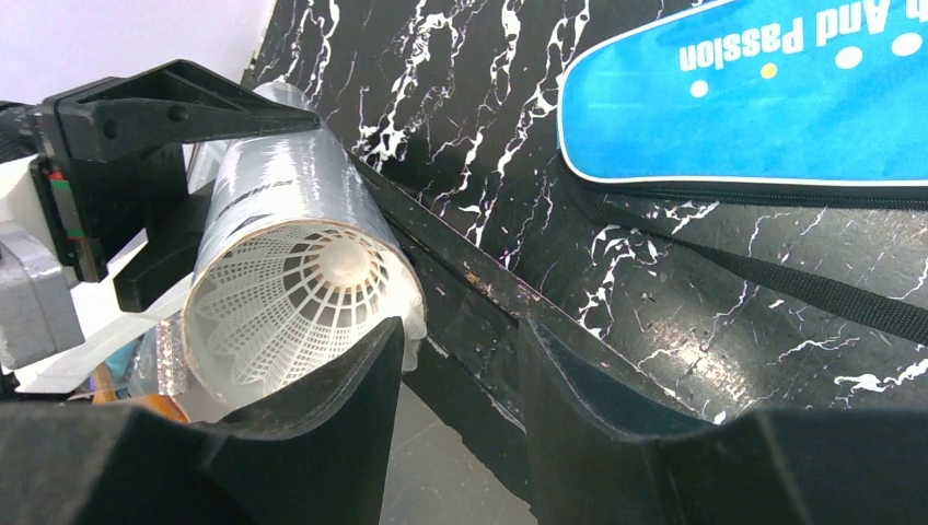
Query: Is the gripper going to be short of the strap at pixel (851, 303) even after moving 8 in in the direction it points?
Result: Nope.
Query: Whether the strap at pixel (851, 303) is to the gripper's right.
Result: Yep.
